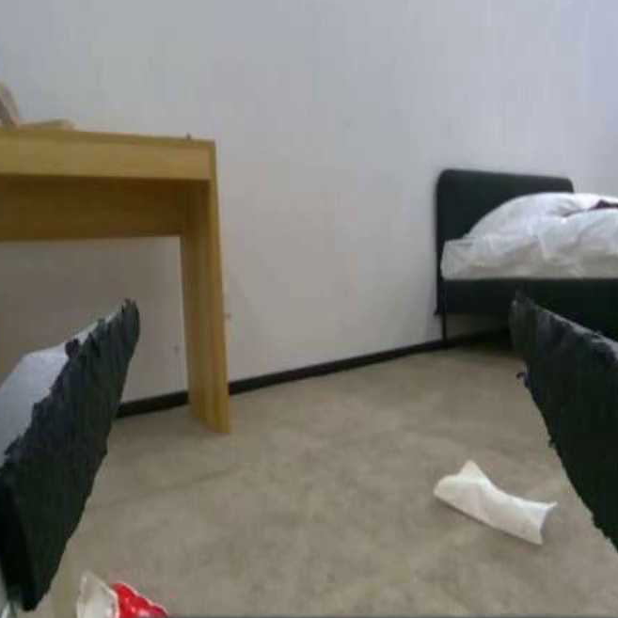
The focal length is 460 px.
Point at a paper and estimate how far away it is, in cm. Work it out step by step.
Position in the image: (467, 490)
Opposite edges: (447, 476), (543, 524)
Size in the image = sqrt((543 - 447)^2 + (524 - 476)^2) = 107 px
Real size: about 21.9 cm
Distance = focal length * real size / size in the image = 460 * 21.9 / 107 = 94.1 cm
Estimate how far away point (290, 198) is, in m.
2.26
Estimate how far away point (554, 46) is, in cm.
331.2
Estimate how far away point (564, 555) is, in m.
0.86
